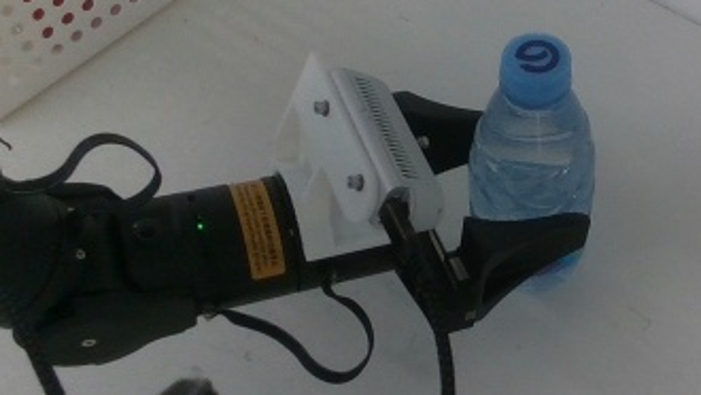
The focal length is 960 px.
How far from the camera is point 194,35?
686mm

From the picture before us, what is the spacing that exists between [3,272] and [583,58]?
410mm

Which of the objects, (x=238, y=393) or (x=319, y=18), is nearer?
(x=238, y=393)

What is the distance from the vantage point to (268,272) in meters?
0.430

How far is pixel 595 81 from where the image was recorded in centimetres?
63.0

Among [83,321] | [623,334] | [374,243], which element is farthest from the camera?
[623,334]

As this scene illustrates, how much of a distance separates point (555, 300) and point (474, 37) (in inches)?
8.22

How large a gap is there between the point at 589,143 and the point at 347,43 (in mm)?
253

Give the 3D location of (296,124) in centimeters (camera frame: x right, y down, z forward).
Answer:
(-2.4, -3.3, 43.4)

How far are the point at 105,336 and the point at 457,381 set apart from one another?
0.648ft

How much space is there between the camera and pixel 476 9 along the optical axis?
0.675 metres

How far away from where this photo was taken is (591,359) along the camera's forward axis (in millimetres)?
523

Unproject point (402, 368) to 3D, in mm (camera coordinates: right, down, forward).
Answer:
(29, 95, 532)

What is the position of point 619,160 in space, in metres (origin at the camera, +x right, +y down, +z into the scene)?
(0.170, -0.024, 0.594)

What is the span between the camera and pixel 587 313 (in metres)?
0.540

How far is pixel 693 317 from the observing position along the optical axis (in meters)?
0.530

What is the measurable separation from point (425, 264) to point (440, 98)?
23.1 cm

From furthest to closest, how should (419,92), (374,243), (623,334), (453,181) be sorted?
(419,92), (453,181), (623,334), (374,243)

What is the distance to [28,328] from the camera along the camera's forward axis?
38.9 centimetres

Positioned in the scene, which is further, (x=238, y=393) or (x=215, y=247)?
(x=238, y=393)

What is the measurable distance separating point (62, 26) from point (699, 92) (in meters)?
0.414

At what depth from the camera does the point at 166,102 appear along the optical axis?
2.147 feet

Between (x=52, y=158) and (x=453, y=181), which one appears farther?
(x=52, y=158)
